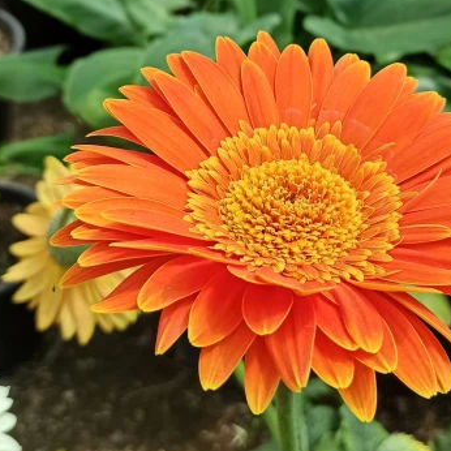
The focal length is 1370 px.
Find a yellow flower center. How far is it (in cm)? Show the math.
Pixel: (296, 205)
Edges: (189, 179), (395, 228)
Size in pixels = √((395 − 189)² + (228 − 179)²) = 212 px
Real size ≈ 5.6 cm
Distance = focal length × real size ÷ size in pixels = 1370 × 5.6 ÷ 212 = 36.2 cm
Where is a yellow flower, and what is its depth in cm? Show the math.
Pixel: (55, 265)
Edges: (44, 159), (82, 343)
Size in pixels = √((82 − 44)² + (343 − 159)²) = 188 px
Real size ≈ 7.2 cm
Distance = focal length × real size ÷ size in pixels = 1370 × 7.2 ÷ 188 = 52.5 cm
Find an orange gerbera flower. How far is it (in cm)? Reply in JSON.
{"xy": [296, 217], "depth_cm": 35.8}
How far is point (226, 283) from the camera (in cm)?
33.2
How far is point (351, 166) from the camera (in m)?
0.372
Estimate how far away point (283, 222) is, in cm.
35.6
